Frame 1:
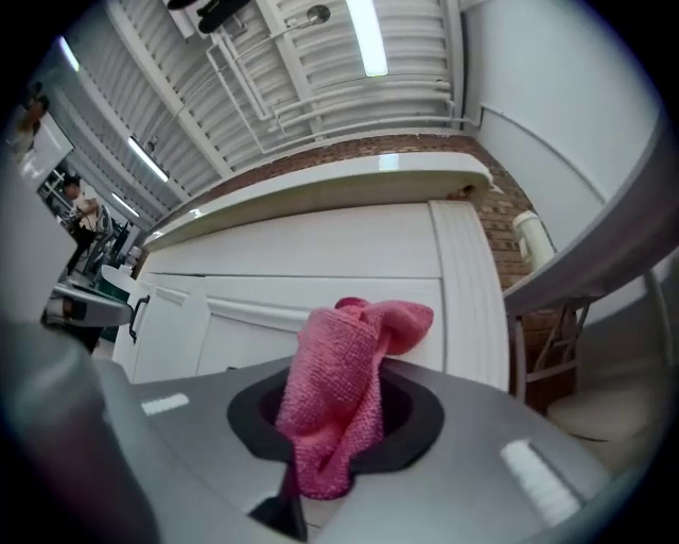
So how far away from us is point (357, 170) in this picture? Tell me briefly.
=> Its depth is about 0.152 m.
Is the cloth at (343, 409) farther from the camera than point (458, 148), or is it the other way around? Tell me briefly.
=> point (458, 148)
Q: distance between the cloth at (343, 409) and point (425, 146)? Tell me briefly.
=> Close to 1.770 m.
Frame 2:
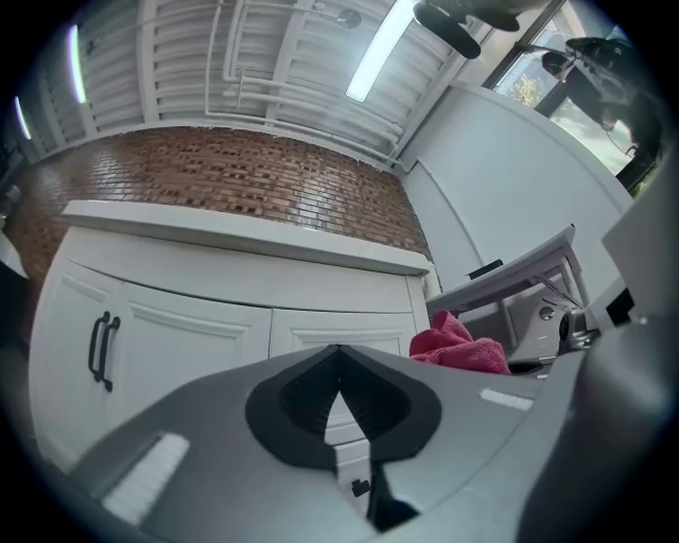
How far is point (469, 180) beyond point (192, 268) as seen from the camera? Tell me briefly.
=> Point (469, 180) sits 0.857 m further back.
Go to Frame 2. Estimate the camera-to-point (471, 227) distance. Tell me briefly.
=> I'd say 1.048 m.
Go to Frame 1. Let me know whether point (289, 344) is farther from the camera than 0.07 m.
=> Yes
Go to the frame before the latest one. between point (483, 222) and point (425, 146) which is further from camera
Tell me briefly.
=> Point (425, 146), I'd say.
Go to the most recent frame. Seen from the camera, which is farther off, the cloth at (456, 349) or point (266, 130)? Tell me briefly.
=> Point (266, 130) is further.
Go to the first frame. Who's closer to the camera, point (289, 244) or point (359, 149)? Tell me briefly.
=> Point (289, 244) is closer to the camera.
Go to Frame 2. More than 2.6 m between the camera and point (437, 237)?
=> No
